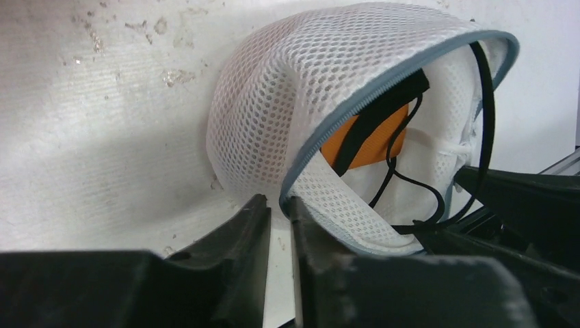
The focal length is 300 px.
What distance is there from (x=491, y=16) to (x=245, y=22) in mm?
319

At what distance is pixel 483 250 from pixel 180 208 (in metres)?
0.196

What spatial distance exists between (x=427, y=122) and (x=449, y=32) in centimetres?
11.3

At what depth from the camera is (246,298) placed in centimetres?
8.1

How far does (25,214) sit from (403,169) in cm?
25.5

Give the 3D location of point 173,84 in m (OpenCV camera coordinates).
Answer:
(-0.077, -0.056, 0.197)

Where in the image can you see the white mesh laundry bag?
[273,102]

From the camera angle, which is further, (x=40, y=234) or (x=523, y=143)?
(x=523, y=143)

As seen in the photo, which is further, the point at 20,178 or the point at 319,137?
the point at 20,178

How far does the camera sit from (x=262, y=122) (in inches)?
5.28

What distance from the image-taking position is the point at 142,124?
7.55 inches

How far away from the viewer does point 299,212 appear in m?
0.114

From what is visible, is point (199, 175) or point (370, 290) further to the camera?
point (199, 175)

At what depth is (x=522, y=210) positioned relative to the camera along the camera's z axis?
0.691 ft

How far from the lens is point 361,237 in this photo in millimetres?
172

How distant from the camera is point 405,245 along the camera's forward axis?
0.190 m

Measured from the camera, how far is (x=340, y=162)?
0.759 feet

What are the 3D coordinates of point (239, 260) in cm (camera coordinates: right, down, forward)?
(-1.2, 2.2, 7.1)
